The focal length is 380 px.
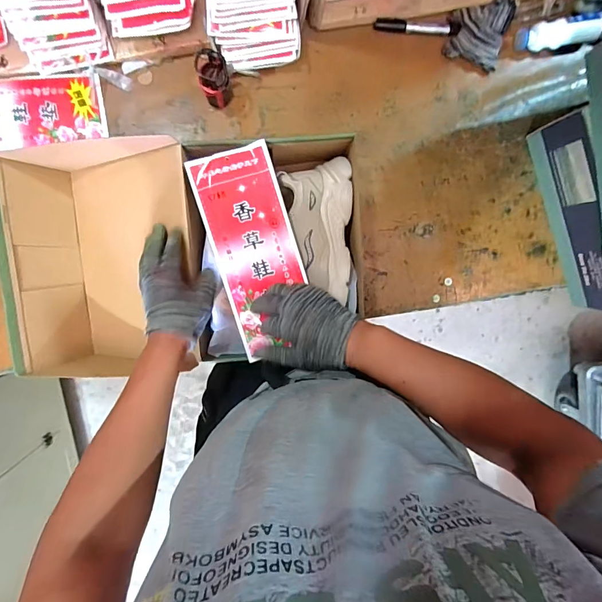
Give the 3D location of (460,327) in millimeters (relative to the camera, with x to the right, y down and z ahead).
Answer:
(640, 107, 1519)

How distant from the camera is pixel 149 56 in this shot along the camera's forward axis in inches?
24.44

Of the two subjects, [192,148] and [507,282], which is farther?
[507,282]

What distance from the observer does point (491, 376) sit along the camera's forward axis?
405 mm

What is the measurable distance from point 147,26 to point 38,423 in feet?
3.930

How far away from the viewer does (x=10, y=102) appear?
0.600 meters

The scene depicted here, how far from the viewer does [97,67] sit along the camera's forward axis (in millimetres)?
600

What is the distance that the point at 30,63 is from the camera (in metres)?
0.593

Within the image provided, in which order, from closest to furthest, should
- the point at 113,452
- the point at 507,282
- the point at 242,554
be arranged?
the point at 242,554, the point at 113,452, the point at 507,282

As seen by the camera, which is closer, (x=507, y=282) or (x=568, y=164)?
(x=568, y=164)

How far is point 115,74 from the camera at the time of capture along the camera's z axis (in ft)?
2.030

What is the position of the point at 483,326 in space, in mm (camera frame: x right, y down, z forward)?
(730, 100, 1521)

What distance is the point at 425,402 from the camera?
0.409 metres

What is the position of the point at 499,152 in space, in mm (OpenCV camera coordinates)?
(361, -271, 692)

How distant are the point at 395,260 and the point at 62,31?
2.126 ft

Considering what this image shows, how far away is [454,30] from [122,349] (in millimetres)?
809

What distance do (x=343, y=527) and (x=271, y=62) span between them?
0.659 meters

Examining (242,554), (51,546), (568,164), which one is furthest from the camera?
(568,164)

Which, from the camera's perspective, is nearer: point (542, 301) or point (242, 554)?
point (242, 554)

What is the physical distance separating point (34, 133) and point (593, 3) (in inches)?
37.23

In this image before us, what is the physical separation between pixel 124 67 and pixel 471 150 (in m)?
0.617

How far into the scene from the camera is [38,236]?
0.596 meters

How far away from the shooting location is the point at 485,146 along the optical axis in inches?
27.18
